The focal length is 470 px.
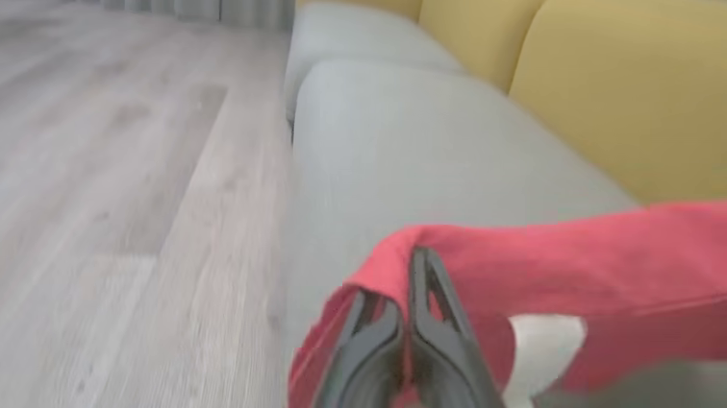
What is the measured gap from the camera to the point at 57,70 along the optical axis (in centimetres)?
196.8

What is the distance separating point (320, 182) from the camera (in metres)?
0.71

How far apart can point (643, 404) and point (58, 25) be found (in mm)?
3051

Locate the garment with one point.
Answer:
(684, 277)

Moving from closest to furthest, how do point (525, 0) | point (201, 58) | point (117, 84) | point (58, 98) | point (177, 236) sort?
point (177, 236) < point (525, 0) < point (58, 98) < point (117, 84) < point (201, 58)

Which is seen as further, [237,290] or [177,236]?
[177,236]

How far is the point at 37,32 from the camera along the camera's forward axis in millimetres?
2406

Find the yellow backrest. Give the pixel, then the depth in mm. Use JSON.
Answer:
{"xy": [712, 87], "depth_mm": 711}

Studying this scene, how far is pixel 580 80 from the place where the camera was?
3.500 feet

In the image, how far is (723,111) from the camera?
2.243 ft

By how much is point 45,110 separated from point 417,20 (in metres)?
1.72

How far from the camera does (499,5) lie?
1510 mm

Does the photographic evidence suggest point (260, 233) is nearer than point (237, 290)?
No

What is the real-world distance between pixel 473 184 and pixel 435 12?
176.9 centimetres

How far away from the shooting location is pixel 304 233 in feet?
2.05

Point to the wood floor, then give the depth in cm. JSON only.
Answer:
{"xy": [29, 193], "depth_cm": 116.9}

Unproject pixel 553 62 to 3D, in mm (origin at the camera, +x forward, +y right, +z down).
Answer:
(1185, 488, -365)

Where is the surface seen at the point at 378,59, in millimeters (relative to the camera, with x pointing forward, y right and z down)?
(1402, 46, -426)

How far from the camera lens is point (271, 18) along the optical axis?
3.34m

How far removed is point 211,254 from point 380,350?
3.398ft
